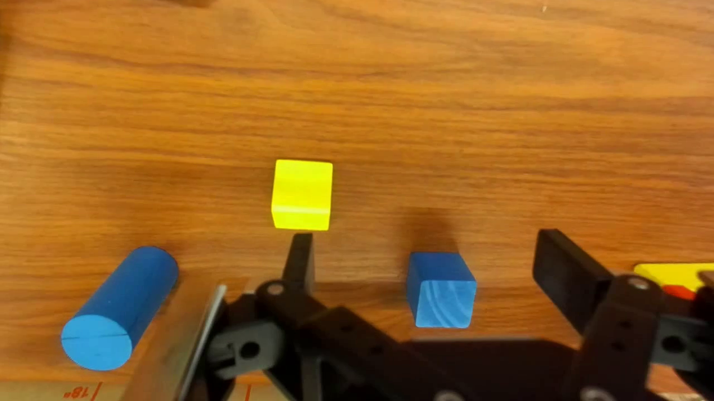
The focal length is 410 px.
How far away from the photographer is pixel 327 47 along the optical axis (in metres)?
0.195

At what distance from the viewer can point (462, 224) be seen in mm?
232

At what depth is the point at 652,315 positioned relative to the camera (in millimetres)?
96

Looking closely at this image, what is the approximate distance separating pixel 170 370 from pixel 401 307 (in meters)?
0.182

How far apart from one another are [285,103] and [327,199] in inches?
2.04

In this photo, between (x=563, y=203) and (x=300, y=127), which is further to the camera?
(x=563, y=203)

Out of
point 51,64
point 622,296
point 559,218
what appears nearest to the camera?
point 622,296

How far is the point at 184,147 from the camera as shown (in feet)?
0.684

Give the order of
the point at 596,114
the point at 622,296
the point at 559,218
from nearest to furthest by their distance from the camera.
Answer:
1. the point at 622,296
2. the point at 596,114
3. the point at 559,218

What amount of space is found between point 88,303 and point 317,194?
0.113 metres

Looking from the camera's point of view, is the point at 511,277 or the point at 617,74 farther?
the point at 511,277

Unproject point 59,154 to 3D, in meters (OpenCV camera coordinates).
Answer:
(-0.150, -0.024, 0.207)

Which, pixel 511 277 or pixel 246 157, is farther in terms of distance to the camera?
pixel 511 277

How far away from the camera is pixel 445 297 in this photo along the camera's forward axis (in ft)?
0.699

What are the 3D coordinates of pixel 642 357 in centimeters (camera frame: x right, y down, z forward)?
(5.6, 3.1, 8.0)

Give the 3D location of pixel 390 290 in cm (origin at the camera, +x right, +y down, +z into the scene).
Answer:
(2.1, 5.4, 24.7)

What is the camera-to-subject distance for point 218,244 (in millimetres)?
229

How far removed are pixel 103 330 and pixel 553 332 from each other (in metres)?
0.254

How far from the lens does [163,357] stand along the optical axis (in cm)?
8.9

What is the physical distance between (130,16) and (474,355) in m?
0.199

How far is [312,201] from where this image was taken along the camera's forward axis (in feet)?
0.666

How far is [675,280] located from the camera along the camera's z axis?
237mm
